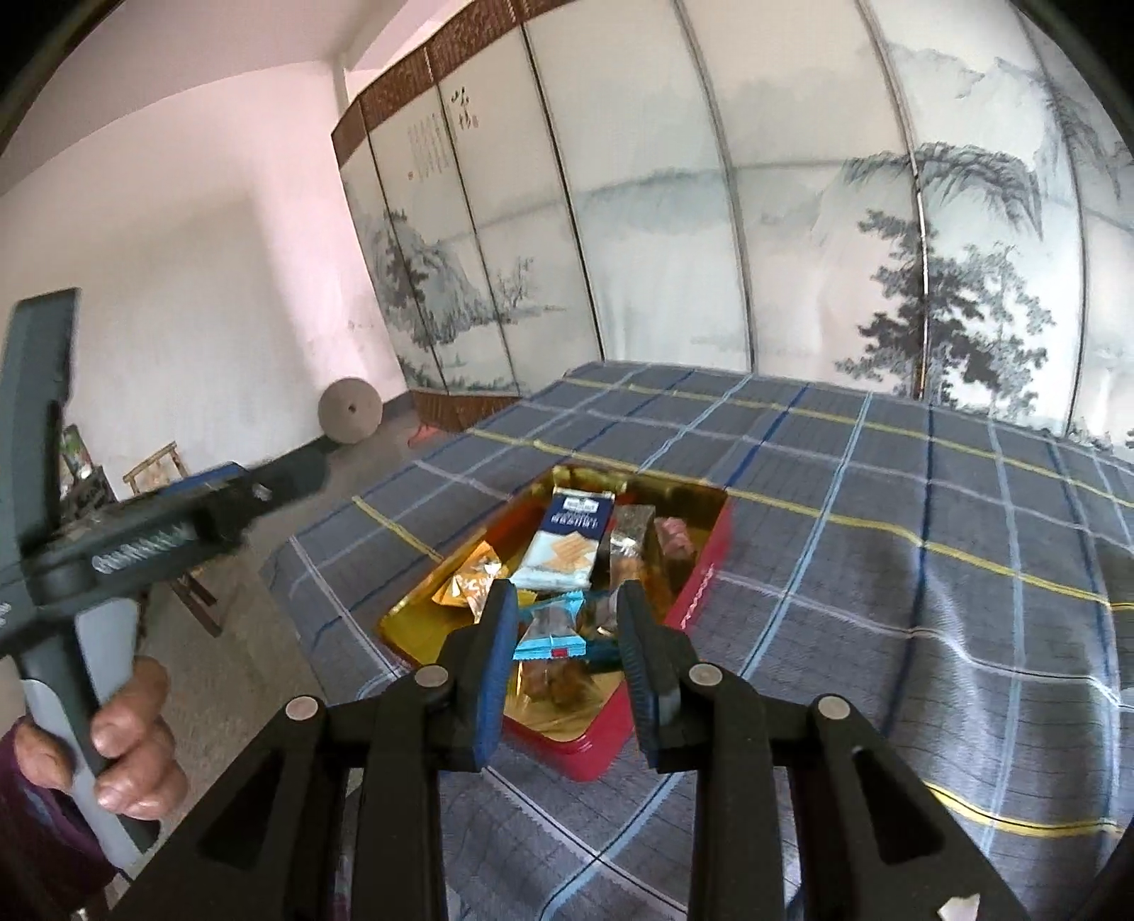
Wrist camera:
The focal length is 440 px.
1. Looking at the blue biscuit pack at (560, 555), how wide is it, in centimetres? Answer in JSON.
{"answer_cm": 5.2}
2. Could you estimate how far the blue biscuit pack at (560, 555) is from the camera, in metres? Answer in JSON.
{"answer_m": 0.334}
